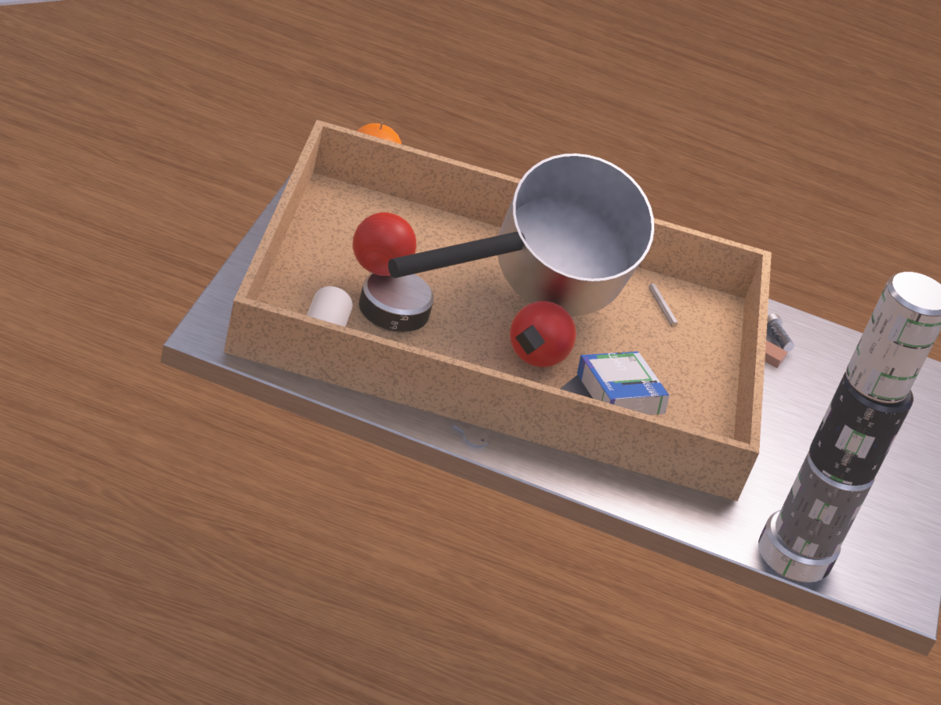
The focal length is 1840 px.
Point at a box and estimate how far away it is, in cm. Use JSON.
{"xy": [623, 381], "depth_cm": 207.7}
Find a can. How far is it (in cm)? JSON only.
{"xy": [819, 512], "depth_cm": 192.4}
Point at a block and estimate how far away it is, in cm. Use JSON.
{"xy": [530, 339], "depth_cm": 209.1}
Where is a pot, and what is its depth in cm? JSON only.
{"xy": [564, 232], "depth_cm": 223.0}
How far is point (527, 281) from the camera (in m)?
2.15
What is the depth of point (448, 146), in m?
3.74
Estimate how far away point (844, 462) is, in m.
1.88
